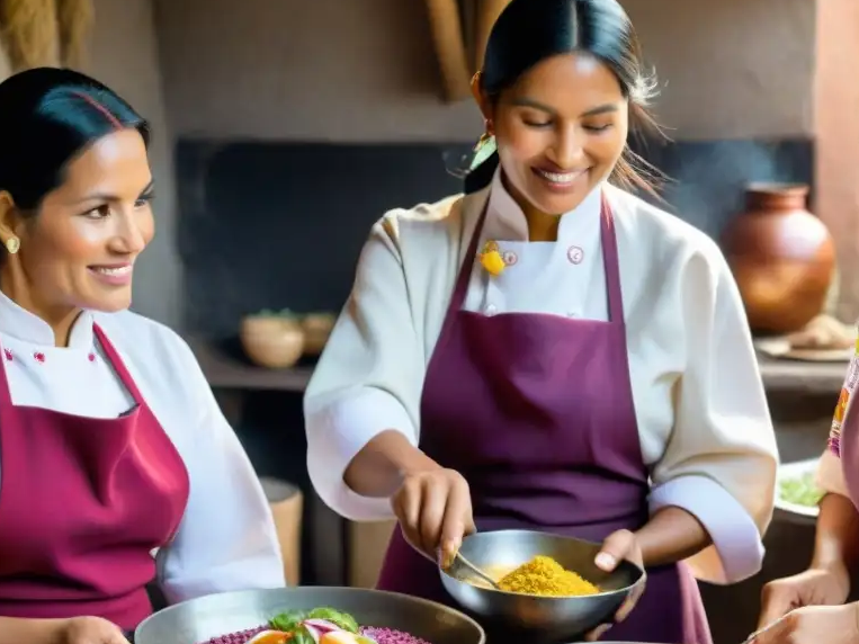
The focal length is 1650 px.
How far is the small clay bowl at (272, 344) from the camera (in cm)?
478.5
